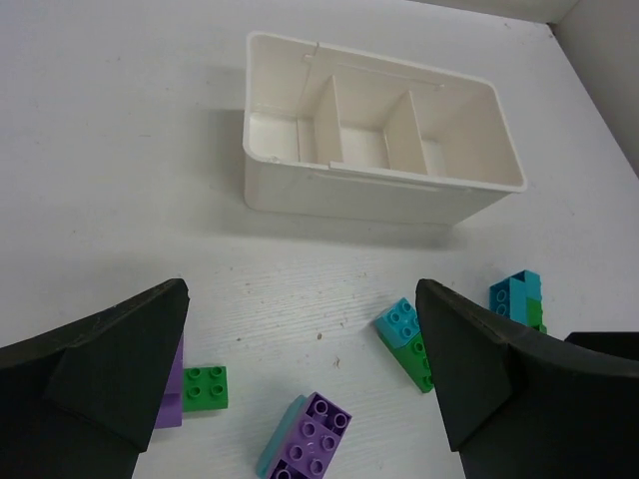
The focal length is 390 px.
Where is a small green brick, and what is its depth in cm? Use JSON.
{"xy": [205, 383], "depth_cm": 28.8}
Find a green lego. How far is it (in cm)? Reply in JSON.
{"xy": [533, 306], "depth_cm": 39.3}
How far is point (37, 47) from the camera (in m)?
0.377
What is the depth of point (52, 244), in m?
0.309
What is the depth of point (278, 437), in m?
0.278
